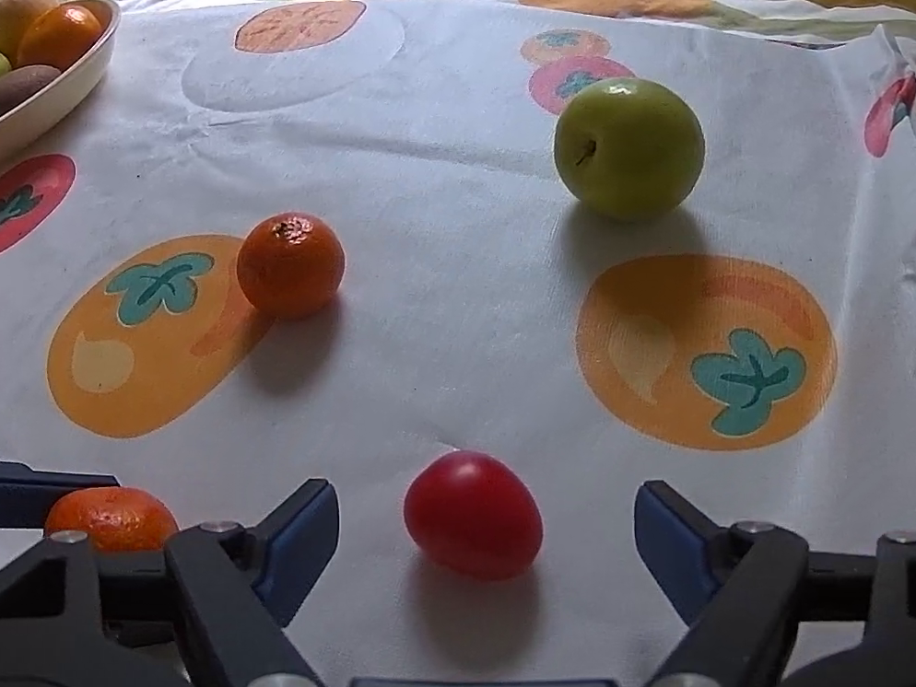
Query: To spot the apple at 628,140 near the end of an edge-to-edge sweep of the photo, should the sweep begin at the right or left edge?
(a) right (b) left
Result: (b)
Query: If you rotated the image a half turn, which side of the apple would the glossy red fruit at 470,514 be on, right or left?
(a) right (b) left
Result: (a)
